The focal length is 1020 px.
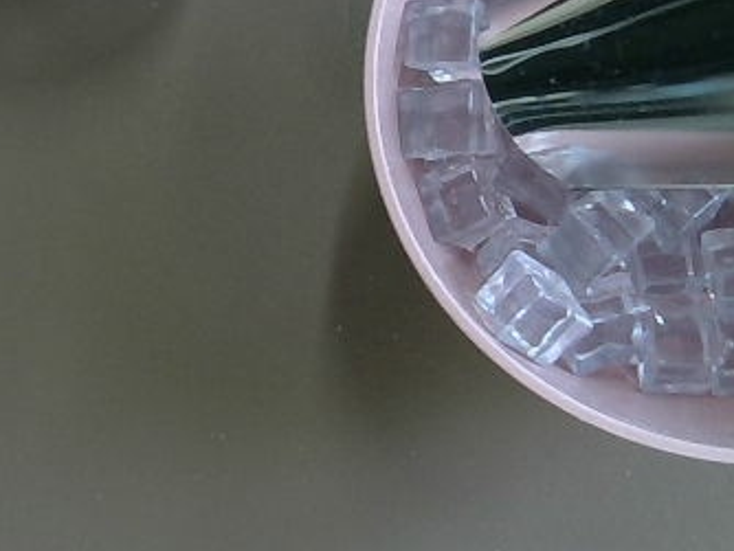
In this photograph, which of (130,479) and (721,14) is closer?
(721,14)

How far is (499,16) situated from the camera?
0.978 feet

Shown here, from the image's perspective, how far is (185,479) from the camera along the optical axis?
36.1 cm

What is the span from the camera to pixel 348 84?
373mm

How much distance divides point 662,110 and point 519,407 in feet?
0.400

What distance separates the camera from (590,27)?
284 mm

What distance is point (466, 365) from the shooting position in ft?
1.187

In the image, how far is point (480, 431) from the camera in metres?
0.359

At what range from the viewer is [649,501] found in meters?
0.355

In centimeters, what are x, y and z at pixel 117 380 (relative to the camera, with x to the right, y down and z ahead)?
(-9.1, 3.9, 36.5)

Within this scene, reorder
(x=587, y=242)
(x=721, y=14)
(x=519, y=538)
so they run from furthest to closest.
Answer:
(x=519, y=538)
(x=587, y=242)
(x=721, y=14)

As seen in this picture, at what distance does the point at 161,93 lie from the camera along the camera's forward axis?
375mm

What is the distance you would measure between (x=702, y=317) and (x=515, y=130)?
79 mm

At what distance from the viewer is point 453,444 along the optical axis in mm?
359

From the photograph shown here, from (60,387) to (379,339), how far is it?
11.8cm

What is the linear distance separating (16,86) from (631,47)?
0.741ft

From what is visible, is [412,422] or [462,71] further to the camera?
[412,422]

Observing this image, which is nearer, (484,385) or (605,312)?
(605,312)

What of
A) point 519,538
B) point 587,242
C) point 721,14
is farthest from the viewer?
point 519,538

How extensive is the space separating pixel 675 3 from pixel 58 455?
253 mm

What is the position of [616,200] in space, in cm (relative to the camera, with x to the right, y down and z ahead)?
(7.2, -2.2, 30.1)

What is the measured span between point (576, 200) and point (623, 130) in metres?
0.026

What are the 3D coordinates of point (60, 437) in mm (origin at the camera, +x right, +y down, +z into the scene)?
(-112, 59, 363)
